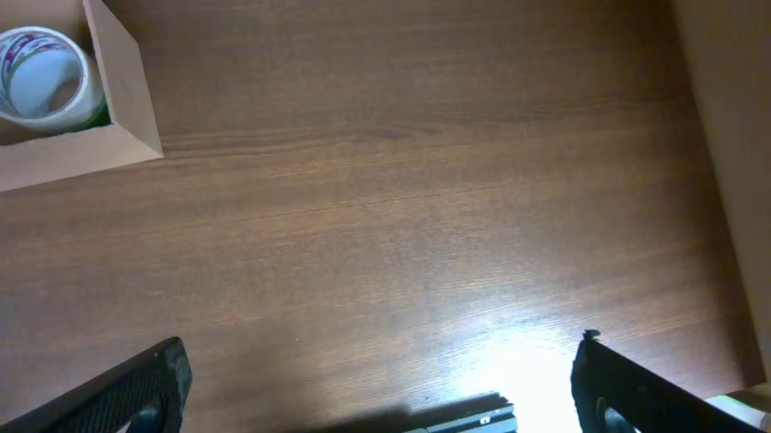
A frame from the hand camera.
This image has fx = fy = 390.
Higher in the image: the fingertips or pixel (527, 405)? the fingertips
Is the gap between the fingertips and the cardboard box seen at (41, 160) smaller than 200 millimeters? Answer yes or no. no
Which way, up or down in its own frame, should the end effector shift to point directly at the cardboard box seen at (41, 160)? down
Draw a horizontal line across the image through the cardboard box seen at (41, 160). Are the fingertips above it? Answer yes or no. no
